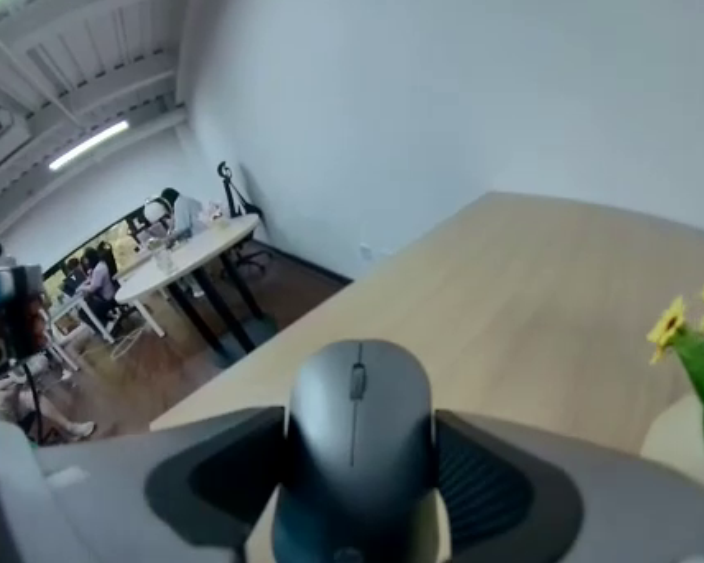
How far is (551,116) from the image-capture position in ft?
1.50

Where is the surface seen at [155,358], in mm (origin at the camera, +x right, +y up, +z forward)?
(-1953, -738, 1999)

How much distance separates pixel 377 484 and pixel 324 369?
4.8 cm

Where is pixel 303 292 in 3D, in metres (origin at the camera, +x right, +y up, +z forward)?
(-0.421, -0.091, 2.108)

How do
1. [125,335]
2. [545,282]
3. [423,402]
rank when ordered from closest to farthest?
[423,402] → [545,282] → [125,335]

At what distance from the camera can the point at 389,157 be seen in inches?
37.98

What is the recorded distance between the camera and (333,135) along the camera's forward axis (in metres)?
1.15

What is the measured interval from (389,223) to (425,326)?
36.74 inches

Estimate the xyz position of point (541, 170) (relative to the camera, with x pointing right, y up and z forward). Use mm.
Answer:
(520, 312, 551)

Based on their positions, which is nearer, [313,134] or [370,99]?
[370,99]

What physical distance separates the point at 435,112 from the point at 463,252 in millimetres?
569

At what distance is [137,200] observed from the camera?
3.60m

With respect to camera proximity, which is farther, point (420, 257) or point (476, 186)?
point (476, 186)

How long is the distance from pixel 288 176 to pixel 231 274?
2.722ft

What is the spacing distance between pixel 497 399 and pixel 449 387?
0.05 meters

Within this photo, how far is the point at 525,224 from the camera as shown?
1.537 feet

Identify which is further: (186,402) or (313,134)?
(313,134)

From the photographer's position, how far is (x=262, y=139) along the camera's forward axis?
1733 millimetres

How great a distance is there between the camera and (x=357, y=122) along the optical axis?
979 millimetres

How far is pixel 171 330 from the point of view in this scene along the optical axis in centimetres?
237.3

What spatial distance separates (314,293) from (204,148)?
340.0 cm

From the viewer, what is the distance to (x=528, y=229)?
44.9cm

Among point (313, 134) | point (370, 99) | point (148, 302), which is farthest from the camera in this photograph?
point (148, 302)
